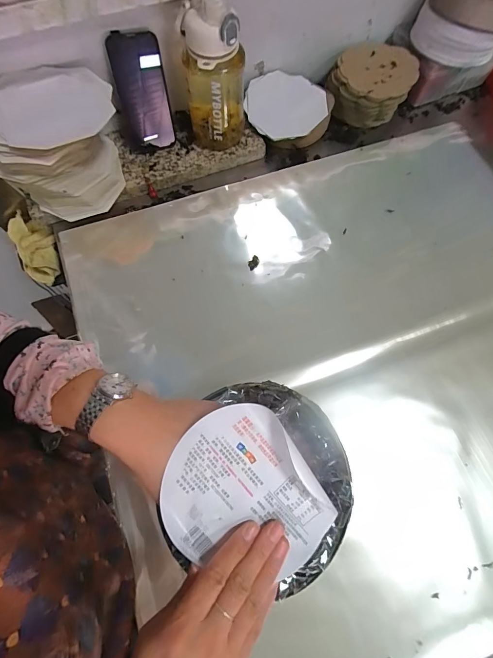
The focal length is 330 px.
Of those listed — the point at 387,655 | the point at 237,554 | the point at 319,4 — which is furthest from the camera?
the point at 319,4

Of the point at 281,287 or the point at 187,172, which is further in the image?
the point at 187,172

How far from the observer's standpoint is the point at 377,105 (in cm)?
57.3

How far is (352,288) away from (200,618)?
43.9 cm

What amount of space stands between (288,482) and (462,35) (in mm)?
760

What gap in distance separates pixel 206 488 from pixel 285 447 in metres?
0.07

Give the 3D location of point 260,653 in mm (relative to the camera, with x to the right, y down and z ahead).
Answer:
(15, 351, 355)

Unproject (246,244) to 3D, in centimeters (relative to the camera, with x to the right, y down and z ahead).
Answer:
(-0.1, -13.2, 51.0)

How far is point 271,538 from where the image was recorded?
274 mm

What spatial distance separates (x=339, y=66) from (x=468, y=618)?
812mm

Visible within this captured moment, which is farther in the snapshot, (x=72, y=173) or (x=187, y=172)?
(x=187, y=172)

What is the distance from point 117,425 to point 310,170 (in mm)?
514

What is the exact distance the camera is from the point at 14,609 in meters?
0.20

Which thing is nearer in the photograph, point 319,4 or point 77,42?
point 77,42

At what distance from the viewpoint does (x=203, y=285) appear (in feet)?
1.67

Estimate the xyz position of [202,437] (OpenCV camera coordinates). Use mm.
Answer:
(-38, 93, 282)

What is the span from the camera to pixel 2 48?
0.42 meters

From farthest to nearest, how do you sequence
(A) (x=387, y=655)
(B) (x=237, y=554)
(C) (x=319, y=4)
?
(C) (x=319, y=4) → (A) (x=387, y=655) → (B) (x=237, y=554)

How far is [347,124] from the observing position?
0.61 metres

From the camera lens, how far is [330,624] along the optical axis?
368 mm

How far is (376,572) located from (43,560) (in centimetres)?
35.5

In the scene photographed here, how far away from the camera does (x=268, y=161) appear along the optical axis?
0.60 meters

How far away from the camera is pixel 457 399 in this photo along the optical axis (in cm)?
43.6
